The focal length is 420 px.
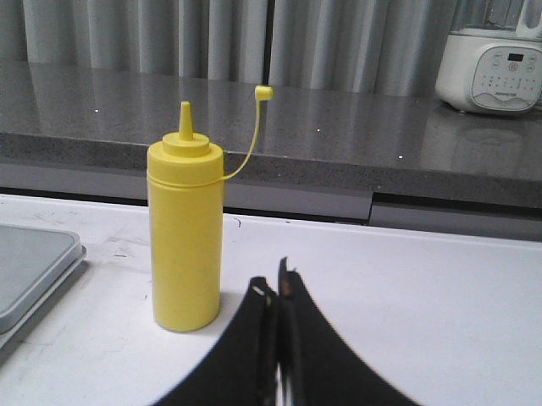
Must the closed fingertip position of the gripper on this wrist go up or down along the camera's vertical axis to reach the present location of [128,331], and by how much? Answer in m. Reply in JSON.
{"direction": "down", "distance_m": 0.093}

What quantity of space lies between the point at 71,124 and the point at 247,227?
31.4cm

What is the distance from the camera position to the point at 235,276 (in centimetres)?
47.0

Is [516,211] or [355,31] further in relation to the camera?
[355,31]

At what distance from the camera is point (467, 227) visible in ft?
1.97

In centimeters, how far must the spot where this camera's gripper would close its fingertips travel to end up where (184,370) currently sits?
26.4

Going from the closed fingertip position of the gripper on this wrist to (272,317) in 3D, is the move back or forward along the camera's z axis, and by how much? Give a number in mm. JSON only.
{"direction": "back", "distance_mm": 27}

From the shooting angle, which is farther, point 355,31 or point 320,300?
point 355,31

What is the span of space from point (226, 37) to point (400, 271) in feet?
2.77

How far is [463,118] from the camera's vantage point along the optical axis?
0.90 m

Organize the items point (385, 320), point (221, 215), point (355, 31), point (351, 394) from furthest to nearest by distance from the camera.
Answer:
point (355, 31)
point (385, 320)
point (221, 215)
point (351, 394)

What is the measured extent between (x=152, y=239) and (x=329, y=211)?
0.32m

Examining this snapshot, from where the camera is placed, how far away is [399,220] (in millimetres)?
604

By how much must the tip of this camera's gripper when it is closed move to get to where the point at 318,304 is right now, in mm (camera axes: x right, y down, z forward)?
(50, 84, 319)

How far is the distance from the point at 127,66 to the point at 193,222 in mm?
989

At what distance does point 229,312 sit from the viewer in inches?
16.18

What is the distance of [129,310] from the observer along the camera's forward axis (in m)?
0.40

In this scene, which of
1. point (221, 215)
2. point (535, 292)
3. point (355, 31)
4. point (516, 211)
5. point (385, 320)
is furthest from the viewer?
point (355, 31)

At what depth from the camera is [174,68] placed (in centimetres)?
118.1

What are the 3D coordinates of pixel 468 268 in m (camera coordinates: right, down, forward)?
(0.247, 0.093, 0.518)

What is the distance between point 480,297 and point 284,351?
45.1 centimetres

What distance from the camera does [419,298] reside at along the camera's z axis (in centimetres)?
45.6

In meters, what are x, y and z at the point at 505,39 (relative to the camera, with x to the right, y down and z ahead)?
(0.486, -0.316, 0.863)

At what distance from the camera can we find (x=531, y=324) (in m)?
0.43

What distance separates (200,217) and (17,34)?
1.17 metres

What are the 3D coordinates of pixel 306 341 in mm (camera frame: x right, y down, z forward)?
(7, 28, 79)
